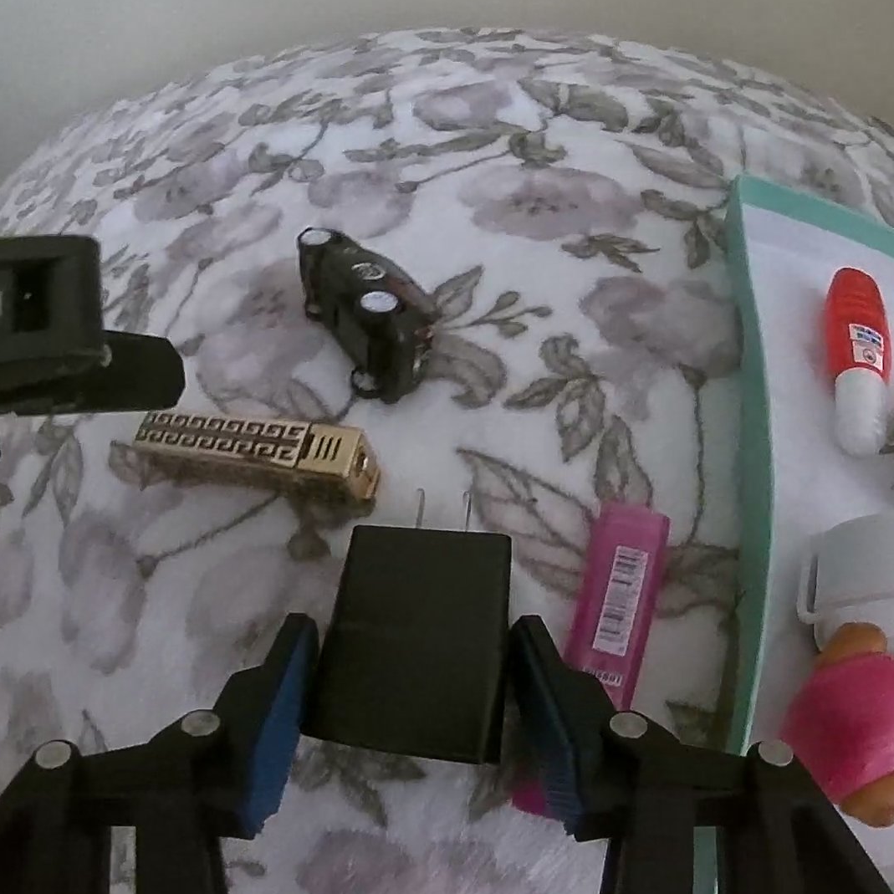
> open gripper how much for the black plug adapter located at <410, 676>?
I'd put it at 3.7 centimetres.
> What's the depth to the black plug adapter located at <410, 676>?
About 9.5 centimetres.
